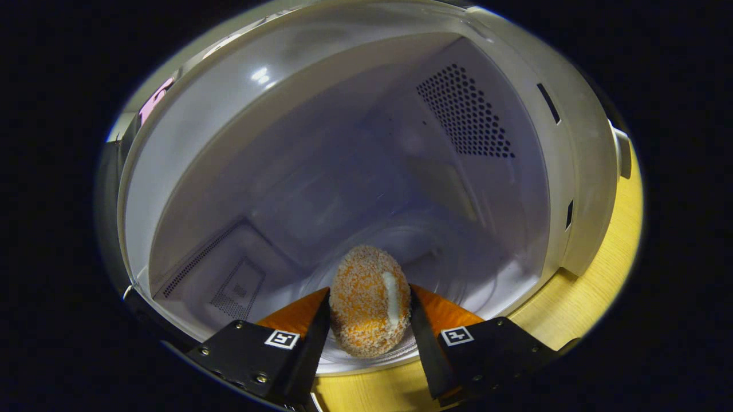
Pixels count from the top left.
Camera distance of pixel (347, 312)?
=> 0.098 m
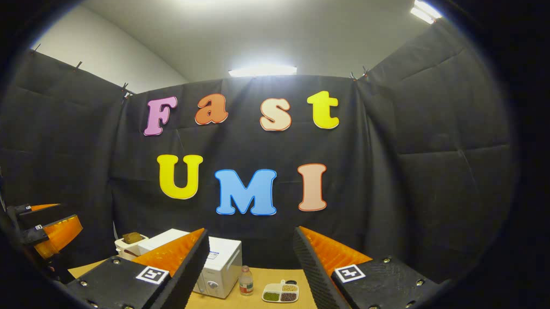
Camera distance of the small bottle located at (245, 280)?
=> 0.491 m
